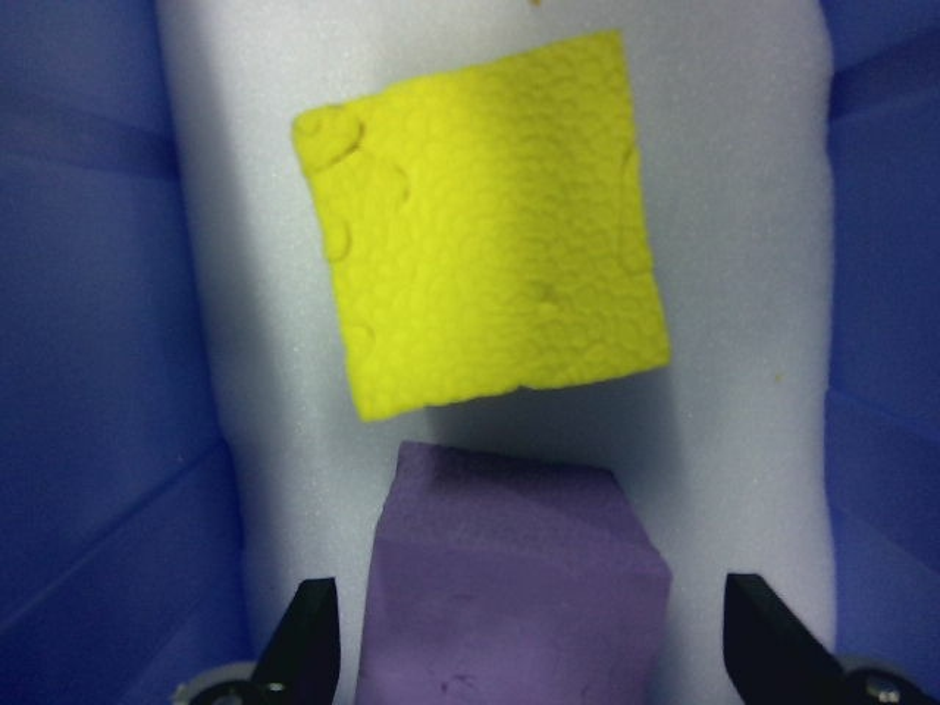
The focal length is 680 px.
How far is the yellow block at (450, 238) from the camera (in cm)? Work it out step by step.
Actual size ≈ 5.6 cm
Edge pixels: (329, 265), (641, 198)
Apparent size = √((641 - 329)² + (265 - 198)²) = 319 px
Distance = focal length · actual size / apparent size = 680 · 5.6 / 319 = 11.9 cm
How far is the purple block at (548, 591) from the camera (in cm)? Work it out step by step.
Actual size ≈ 6.0 cm
Edge pixels: (371, 572), (667, 605)
Apparent size = √((667 - 371)² + (605 - 572)²) = 298 px
Distance = focal length · actual size / apparent size = 680 · 6.0 / 298 = 13.7 cm
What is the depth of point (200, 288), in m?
0.18
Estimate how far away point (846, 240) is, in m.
0.17
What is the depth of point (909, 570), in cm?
16.5
